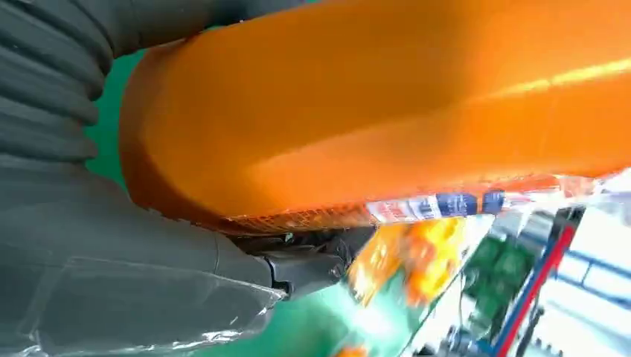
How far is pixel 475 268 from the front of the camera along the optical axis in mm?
2731

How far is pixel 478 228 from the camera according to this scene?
1.930ft
